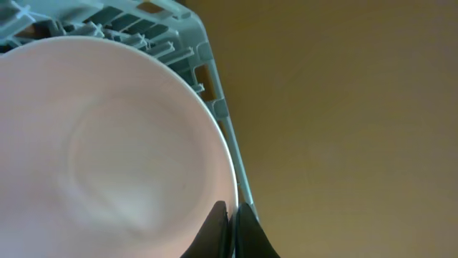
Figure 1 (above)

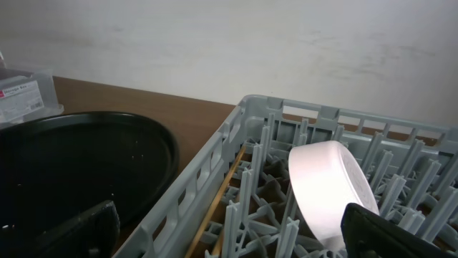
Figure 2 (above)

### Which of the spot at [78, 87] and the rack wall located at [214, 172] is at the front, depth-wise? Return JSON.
{"answer": "rack wall located at [214, 172]"}

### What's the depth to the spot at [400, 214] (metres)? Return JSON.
{"answer_m": 0.290}

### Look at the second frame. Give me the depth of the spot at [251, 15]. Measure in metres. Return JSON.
{"answer_m": 0.537}

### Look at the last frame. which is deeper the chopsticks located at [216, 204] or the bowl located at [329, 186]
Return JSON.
{"answer": "chopsticks"}

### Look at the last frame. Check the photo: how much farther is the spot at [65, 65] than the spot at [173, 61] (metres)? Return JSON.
{"answer_m": 0.111}

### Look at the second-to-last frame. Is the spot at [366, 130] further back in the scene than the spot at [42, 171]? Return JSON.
{"answer": true}

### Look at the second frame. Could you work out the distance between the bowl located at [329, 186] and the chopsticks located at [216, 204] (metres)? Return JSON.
{"answer_m": 0.141}

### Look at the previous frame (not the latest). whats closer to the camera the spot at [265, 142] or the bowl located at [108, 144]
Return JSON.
{"answer": "bowl located at [108, 144]"}

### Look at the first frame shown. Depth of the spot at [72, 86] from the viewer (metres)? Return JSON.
{"answer_m": 0.121}

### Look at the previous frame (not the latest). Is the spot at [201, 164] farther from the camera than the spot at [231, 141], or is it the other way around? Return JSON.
{"answer": "spot at [231, 141]"}

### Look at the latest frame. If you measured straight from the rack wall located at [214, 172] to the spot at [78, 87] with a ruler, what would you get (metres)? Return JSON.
{"answer_m": 0.632}

